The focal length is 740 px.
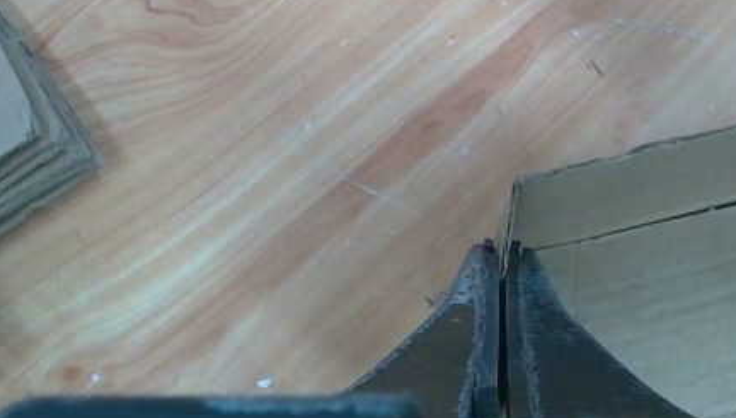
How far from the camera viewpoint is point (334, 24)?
0.283 m

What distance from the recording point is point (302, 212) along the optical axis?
10.43 inches

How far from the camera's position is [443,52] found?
0.919ft

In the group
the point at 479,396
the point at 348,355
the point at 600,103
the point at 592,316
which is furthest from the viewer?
the point at 600,103

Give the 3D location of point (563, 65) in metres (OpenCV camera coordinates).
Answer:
(0.076, -0.056, 0.279)

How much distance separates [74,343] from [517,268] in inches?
6.95

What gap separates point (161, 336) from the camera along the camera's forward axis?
10.04 inches

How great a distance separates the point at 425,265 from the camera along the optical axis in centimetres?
26.0

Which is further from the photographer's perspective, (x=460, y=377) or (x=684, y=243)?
(x=684, y=243)

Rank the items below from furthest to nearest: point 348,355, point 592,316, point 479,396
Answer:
point 348,355, point 592,316, point 479,396

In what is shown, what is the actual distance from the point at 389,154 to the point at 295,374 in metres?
0.082

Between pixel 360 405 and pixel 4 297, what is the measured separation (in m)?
0.250

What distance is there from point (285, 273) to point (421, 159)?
0.062m

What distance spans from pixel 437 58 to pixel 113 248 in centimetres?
13.0

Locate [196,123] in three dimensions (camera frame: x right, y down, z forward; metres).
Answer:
(-0.058, -0.030, 0.273)

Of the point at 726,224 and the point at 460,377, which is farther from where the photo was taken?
the point at 726,224

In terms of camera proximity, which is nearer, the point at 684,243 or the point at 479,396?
the point at 479,396

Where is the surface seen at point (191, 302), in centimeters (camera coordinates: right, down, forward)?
(-5.6, 3.0, 25.8)

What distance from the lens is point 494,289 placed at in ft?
0.387

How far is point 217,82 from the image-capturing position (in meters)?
0.277

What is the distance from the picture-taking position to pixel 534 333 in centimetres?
9.5

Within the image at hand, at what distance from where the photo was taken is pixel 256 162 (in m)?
0.269

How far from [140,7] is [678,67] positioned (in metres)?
0.206
